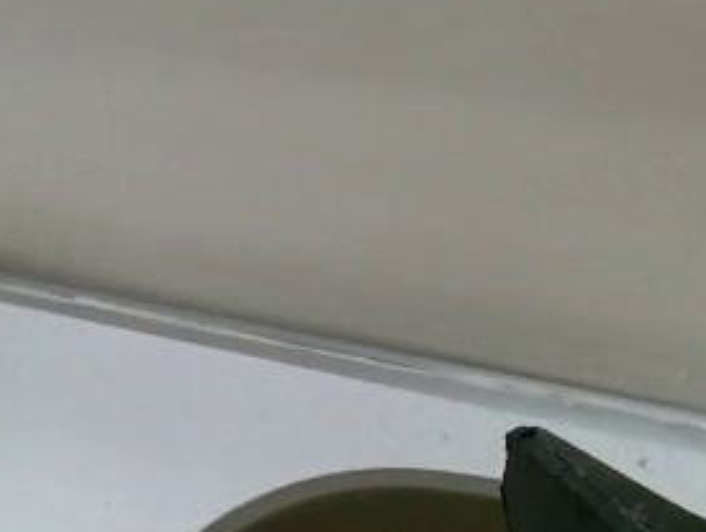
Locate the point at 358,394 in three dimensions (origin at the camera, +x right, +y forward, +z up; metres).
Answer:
(0.003, 0.736, -0.093)

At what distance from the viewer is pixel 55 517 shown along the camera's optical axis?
63.8 centimetres

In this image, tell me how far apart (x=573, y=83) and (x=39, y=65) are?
0.374 metres

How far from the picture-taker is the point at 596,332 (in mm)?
738

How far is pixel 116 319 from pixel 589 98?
39.8 centimetres

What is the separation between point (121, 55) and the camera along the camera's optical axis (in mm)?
706

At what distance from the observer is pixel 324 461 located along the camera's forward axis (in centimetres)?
68.4

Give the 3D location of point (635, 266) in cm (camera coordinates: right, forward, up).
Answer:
(18.5, 69.7, -0.1)

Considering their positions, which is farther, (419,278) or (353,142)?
(419,278)

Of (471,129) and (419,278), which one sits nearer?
(471,129)

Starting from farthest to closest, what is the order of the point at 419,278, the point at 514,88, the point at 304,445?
the point at 419,278 > the point at 304,445 > the point at 514,88

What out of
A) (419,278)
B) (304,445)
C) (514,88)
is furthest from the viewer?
(419,278)

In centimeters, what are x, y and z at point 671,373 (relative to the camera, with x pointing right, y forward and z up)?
(22.4, 74.3, -7.8)

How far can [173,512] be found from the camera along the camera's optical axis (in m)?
0.645

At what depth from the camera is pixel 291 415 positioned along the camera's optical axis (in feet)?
2.356

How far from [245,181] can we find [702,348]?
1.114 ft

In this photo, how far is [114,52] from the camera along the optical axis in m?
0.707

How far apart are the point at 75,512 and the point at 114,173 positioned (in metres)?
0.265

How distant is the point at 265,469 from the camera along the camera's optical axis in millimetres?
678

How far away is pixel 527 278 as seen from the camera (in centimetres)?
72.7

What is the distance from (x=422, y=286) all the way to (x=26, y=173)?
32.5cm

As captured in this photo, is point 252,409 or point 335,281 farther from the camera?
point 335,281

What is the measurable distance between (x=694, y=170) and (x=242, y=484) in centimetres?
34.6
